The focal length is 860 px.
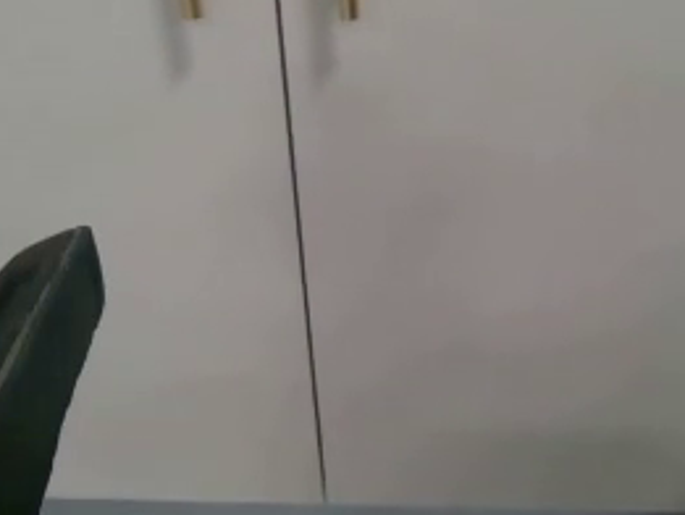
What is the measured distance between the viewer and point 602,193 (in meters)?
0.517

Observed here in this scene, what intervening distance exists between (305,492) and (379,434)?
0.319 feet

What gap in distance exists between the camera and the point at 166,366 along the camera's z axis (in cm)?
62.3

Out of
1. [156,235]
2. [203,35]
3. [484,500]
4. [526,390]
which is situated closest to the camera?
[203,35]

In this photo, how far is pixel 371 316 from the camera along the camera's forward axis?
0.588 meters

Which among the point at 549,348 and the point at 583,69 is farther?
the point at 549,348

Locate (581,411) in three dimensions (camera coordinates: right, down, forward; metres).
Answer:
(0.178, 0.115, 0.640)

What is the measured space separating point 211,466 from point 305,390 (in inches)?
4.83

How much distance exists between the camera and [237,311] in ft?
1.928

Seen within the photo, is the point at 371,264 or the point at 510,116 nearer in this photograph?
the point at 510,116

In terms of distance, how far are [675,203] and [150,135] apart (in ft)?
1.033

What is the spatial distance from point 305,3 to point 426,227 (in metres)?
0.158

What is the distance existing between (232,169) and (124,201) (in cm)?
7.2

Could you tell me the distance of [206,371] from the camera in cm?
62.6

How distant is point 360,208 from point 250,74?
107 millimetres

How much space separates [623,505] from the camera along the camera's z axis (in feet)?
2.320

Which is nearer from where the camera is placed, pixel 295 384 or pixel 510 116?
pixel 510 116

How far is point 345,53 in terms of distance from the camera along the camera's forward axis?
1.536 ft

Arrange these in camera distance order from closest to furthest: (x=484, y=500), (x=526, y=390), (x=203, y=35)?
1. (x=203, y=35)
2. (x=526, y=390)
3. (x=484, y=500)

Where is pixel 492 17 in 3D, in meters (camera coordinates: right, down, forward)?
(0.077, -0.124, 0.452)

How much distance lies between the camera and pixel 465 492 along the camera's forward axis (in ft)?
2.316

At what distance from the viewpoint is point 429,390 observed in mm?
632

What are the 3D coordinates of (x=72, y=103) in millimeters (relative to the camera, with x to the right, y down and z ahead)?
(-152, -86, 490)
